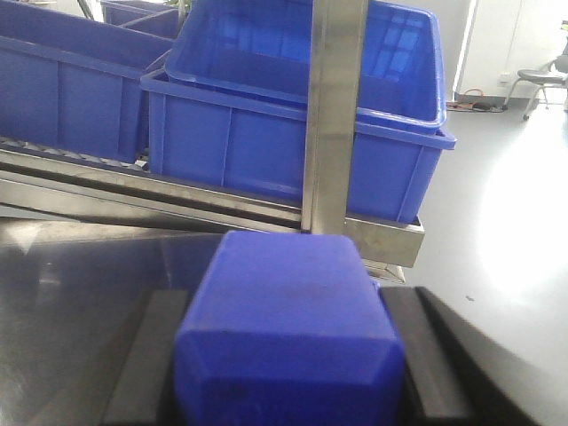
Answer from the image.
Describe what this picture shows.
A blurry blue object is held close to the camera between dark gripper fingers, with blue plastic bins on a metal frame behind it and a shiny pale floor to the right.
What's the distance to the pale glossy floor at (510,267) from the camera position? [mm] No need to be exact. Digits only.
1837
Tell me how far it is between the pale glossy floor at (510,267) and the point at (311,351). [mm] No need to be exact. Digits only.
2011
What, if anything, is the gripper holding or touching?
A blue, box-like object
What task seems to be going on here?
Moving or sorting items
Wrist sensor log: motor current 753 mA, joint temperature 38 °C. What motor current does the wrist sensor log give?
The motor current is 753 mA.
